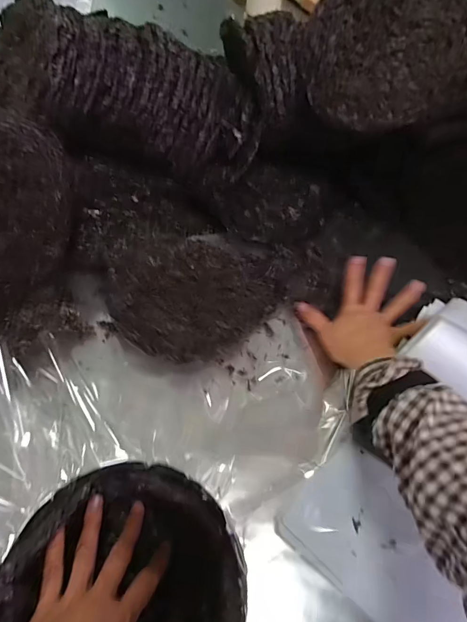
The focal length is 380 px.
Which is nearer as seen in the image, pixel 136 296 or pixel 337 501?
pixel 337 501

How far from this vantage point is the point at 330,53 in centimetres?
51.8

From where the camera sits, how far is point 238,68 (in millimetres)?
576

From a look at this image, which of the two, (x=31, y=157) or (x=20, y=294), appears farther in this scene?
(x=20, y=294)

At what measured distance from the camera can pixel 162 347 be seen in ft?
1.477

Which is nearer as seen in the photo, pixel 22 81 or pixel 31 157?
pixel 31 157

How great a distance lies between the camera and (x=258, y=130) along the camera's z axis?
22.60 inches

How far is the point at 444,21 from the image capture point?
477 millimetres

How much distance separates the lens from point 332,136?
2.046 ft

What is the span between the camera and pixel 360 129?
51.9 centimetres

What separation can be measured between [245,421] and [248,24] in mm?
576

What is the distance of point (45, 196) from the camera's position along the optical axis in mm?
439

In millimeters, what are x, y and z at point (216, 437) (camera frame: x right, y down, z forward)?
(-21, 154, 451)

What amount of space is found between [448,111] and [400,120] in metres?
0.055

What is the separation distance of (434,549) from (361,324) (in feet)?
0.851

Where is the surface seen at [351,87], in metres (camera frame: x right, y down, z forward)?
(0.151, -0.287, 0.512)

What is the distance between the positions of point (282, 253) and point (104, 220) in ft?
0.892

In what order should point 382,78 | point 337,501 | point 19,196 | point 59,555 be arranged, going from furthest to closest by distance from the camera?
point 382,78, point 19,196, point 337,501, point 59,555

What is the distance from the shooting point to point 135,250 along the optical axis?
20.52 inches

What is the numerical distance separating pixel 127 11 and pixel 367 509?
1363 mm

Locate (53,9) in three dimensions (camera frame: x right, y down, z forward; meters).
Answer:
(-0.223, -0.371, 0.470)

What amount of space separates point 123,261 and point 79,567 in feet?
1.153

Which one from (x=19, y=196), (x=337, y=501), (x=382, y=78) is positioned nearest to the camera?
(x=337, y=501)
